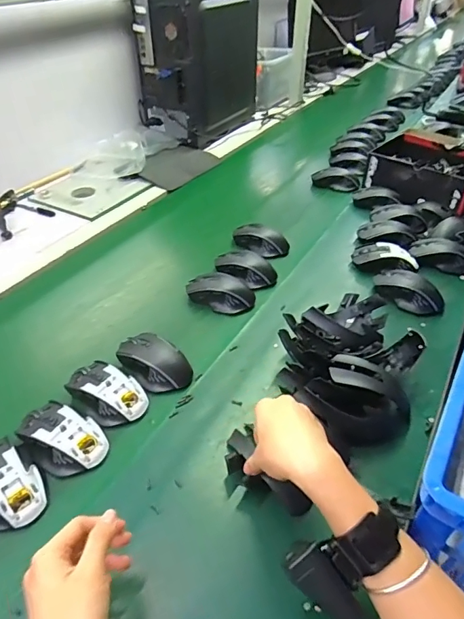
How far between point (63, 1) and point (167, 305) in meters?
0.800

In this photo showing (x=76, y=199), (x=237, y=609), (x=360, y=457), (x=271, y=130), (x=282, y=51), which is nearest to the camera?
(x=237, y=609)

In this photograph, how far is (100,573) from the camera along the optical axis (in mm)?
329

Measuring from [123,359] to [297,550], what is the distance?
365 mm

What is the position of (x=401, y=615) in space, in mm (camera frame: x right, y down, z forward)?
(133, 239, 348)

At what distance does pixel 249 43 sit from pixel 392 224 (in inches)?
31.52

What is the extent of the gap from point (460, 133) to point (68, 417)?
1359mm

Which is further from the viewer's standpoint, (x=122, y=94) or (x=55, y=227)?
(x=122, y=94)

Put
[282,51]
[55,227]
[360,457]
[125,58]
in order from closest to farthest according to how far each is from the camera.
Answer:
[360,457] → [55,227] → [125,58] → [282,51]

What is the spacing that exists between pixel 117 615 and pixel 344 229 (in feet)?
2.542

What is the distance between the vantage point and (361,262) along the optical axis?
2.643 ft

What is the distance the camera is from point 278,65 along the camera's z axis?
1.547m

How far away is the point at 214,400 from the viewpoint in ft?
1.925

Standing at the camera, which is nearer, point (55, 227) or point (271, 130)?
point (55, 227)

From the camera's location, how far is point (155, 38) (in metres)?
1.120

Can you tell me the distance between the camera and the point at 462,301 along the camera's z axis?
0.751 m

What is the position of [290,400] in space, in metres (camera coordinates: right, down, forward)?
(0.059, 0.093, 0.454)

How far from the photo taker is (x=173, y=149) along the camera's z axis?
1240 millimetres

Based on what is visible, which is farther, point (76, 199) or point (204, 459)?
point (76, 199)

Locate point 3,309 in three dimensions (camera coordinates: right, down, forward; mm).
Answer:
(-366, 1, 712)

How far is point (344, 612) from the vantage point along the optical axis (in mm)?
356

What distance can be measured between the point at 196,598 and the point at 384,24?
2642 mm

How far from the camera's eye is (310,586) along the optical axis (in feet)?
1.167
